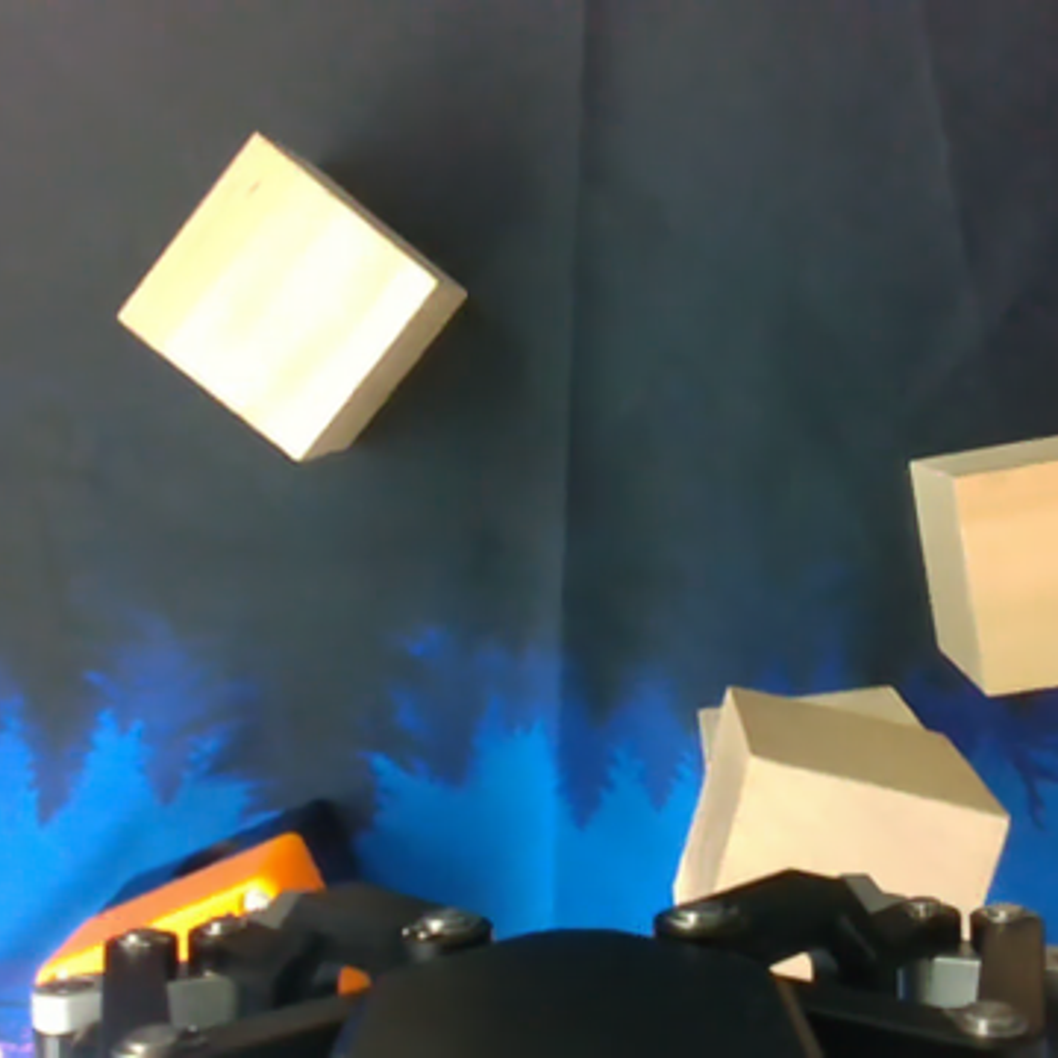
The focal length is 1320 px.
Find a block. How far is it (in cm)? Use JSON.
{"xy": [289, 304], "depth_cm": 34.2}
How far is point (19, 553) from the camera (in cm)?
41.2
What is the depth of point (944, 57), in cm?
38.5
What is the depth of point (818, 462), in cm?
40.1
